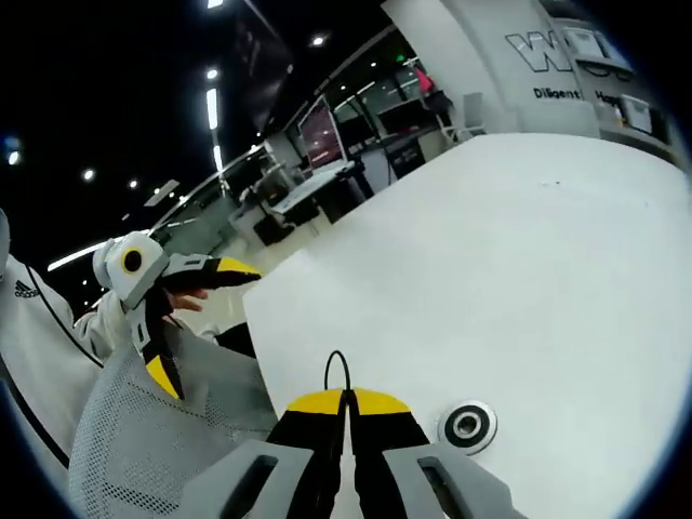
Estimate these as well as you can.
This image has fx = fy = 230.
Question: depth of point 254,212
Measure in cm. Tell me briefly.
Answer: Point 254,212 appears at a camera distance of 343.2cm.

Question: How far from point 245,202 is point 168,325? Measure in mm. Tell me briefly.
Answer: A string stretched from point 168,325 to point 245,202 would measure 3727mm.

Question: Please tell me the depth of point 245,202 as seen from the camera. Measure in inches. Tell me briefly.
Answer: Point 245,202 is at a depth of 135.0in.

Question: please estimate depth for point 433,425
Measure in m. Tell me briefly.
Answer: From the lens, point 433,425 is about 0.139m away.

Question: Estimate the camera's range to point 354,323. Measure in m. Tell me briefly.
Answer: The z-distance from the camera to point 354,323 is 0.274m.

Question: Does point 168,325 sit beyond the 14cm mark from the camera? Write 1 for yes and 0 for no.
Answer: 1

